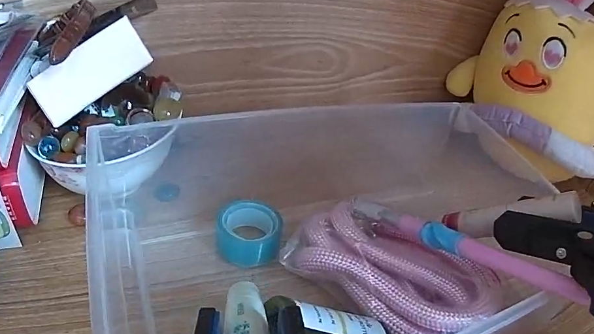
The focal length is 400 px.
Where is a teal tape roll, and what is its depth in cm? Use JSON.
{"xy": [238, 249], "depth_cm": 22.5}
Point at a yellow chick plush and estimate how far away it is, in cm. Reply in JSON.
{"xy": [542, 81], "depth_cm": 25.6}
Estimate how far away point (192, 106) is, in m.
0.32
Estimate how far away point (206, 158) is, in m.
0.23
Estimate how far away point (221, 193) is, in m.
0.25
